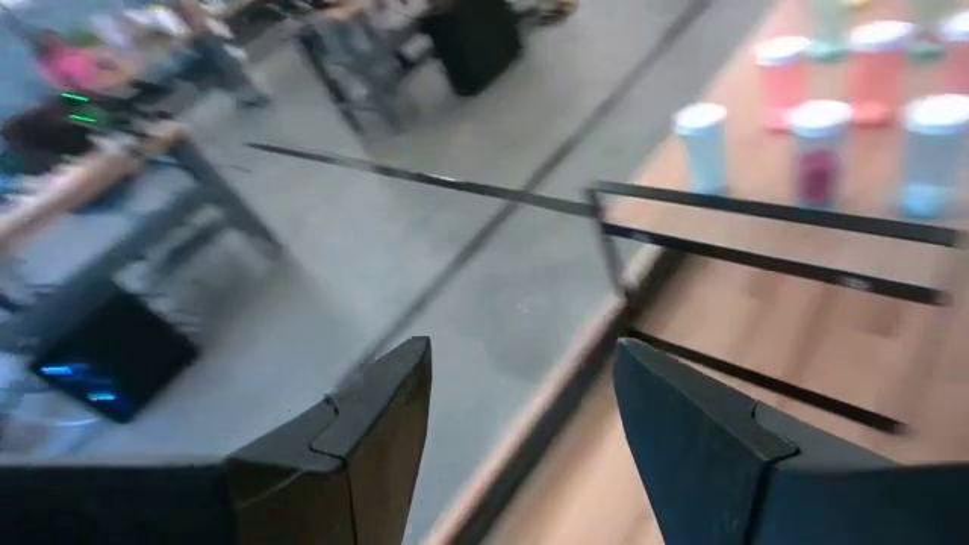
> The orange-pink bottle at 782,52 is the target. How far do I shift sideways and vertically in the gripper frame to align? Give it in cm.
right: 18.3 cm; up: 8.5 cm
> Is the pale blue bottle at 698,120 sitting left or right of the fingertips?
right
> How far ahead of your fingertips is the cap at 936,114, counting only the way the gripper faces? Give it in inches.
5.9 in
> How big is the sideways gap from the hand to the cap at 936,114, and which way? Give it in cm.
right: 20.5 cm
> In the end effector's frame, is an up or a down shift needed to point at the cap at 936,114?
up
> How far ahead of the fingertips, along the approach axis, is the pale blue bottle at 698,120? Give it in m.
0.223 m
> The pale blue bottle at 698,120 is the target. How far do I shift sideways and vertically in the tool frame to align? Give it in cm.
right: 12.0 cm; up: 4.3 cm
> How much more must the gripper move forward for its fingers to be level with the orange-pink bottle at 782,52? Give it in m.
0.255 m
